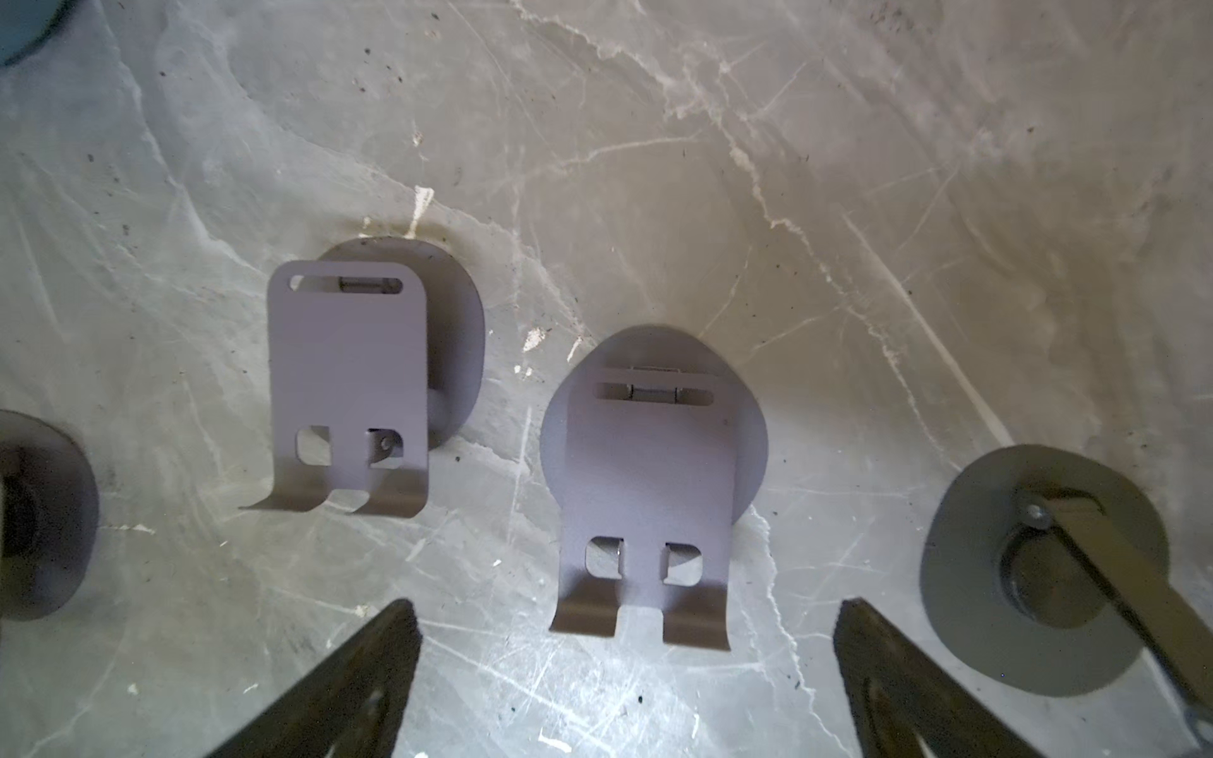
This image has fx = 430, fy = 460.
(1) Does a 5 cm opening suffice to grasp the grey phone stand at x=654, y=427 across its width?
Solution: No
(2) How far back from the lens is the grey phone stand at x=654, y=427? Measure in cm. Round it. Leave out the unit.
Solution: 15
